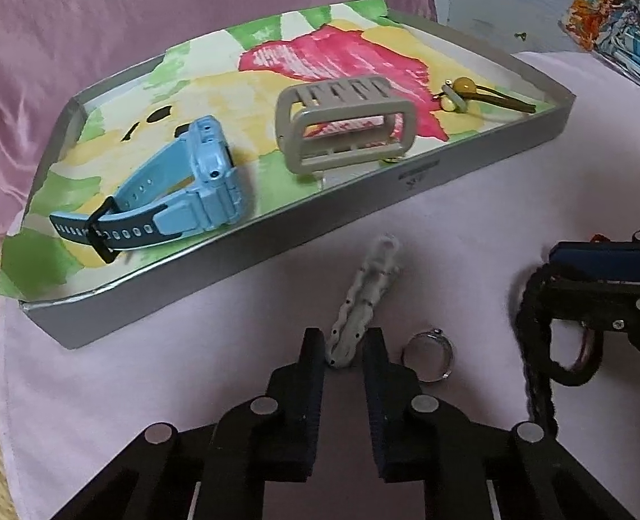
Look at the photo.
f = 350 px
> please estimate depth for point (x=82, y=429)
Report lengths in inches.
around 4.1 in
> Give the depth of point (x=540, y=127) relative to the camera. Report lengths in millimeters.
around 170 mm
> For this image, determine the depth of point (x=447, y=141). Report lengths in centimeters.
around 19.0 cm
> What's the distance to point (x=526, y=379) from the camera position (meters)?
around 0.110 m
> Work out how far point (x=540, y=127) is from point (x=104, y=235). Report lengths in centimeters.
around 24.4 cm
